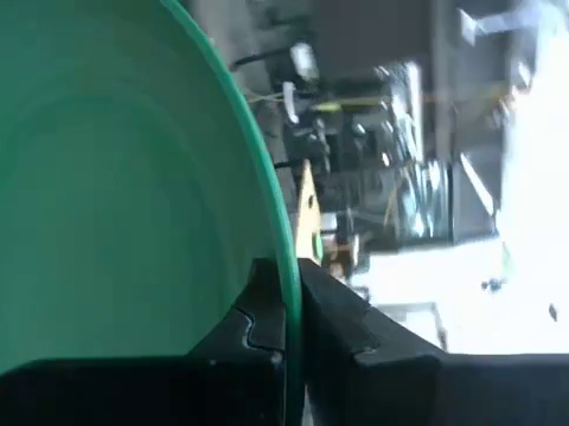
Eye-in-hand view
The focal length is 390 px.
Which sits further from the lens, point (388, 257) or point (158, 401)? Reply in plain English.
Point (388, 257) is the more distant one.
Given point (561, 193) and point (146, 303), return the one closer to the camera. Reply in plain English.
Point (146, 303) sits closer.
camera distance: point (43, 199) less than point (506, 81)?
yes
For this image, determine the depth of point (477, 252). No need to be exact. Reply in plain English.
Looks like 4.1 m.
How far are point (561, 193) and point (158, 401) from each other? No need to be exact. Reply in plain English.
Estimated: 4.5 m.
Please give distance of point (146, 303) from point (388, 257). No need to be exact. Reply in plain English.
Around 4.3 m.
